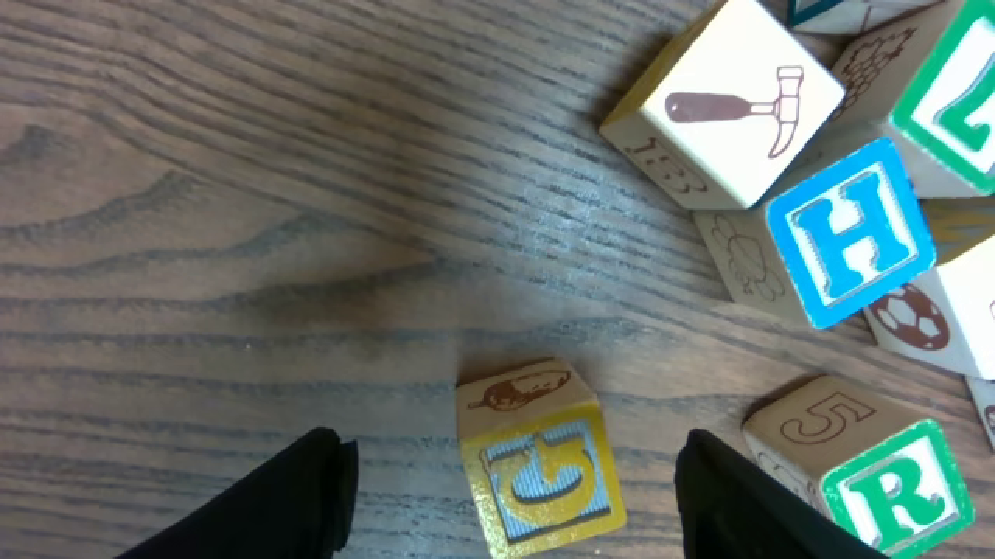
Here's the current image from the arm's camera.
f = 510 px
Seen from the wrist camera, the blue-lettered block near 830,243 is offset from the fingertips by 6.8 cm right.
From the fingertips, the distance to the green block near 896,496 comes to 9.2 cm.
The up/down move of the end effector in its own frame that lines it up with the blue-lettered block near 830,243 is 3.4 cm up.
To be level with the blue-lettered block near 830,243, the gripper must still advance 2.4 cm.
